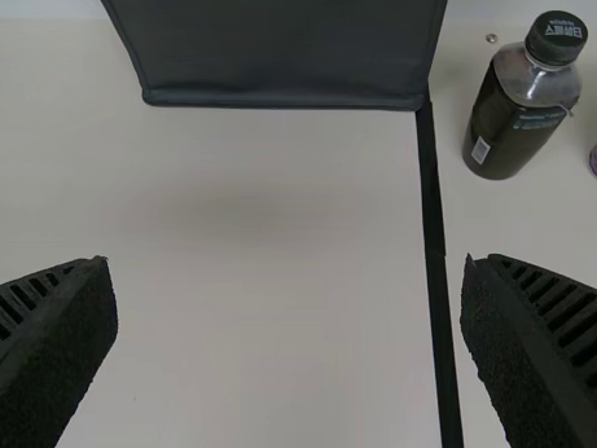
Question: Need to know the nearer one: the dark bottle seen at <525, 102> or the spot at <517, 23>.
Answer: dark bottle seen at <525, 102>

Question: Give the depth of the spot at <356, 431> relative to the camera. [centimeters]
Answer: 40.1

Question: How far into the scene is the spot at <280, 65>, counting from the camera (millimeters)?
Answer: 498

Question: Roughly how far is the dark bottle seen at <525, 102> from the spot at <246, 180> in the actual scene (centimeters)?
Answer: 26.2

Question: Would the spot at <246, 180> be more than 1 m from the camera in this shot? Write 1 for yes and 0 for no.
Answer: 0

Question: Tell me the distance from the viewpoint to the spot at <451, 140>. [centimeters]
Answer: 52.3

